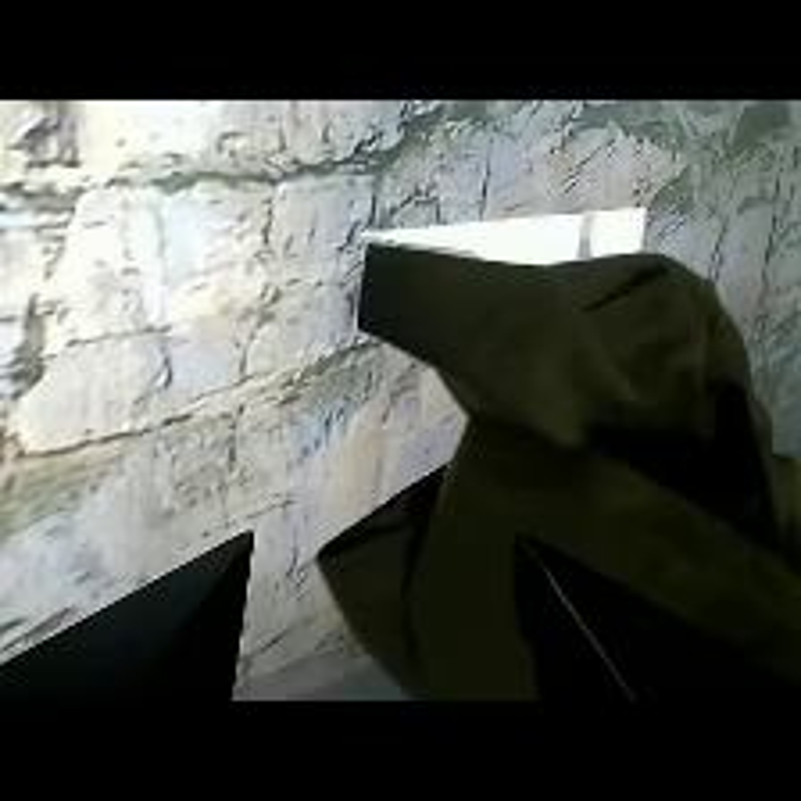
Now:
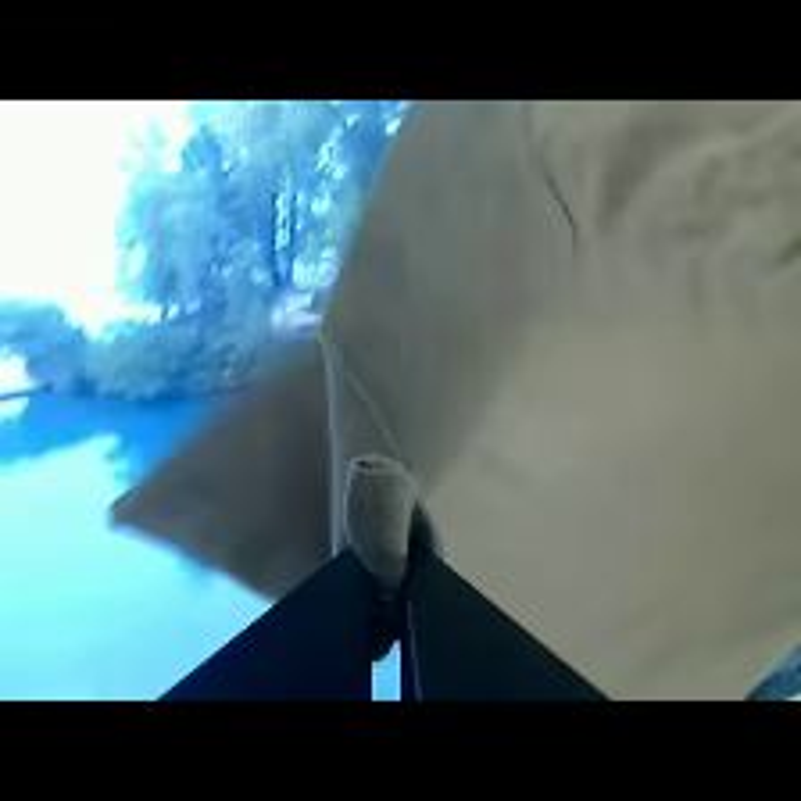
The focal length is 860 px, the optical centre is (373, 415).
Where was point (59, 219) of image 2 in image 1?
out of view
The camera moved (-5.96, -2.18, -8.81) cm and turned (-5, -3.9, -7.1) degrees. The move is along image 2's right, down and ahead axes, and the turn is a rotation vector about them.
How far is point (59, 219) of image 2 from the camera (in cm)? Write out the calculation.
Match in image 1: out of view, so can't triangulate
Depth by eye ~ 25.4 cm
